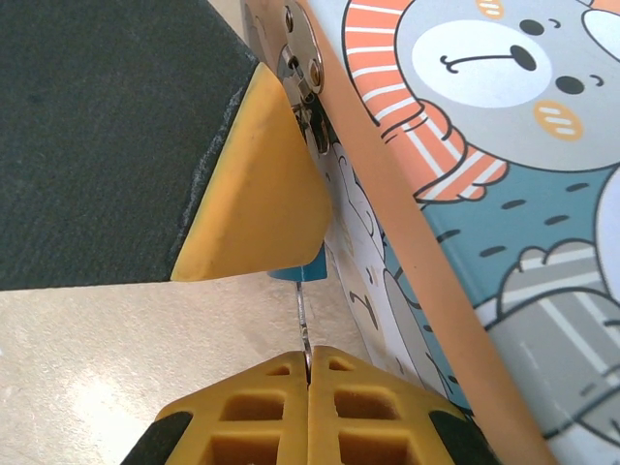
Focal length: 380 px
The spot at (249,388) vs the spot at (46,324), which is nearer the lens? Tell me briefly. The spot at (249,388) sits closer.
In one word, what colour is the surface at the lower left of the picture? Beige
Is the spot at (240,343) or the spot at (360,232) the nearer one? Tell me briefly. The closer one is the spot at (360,232).
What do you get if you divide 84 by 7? Dividing 84 by 7 gives 12.
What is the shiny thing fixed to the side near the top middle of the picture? A metal latch
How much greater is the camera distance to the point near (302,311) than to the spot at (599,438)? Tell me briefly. About 9.8 centimetres.
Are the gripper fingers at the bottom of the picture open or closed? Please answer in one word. Closed
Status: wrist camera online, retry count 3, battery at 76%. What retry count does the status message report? The reported retry count is 3.
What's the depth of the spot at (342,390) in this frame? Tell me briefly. Its depth is about 7.2 centimetres.
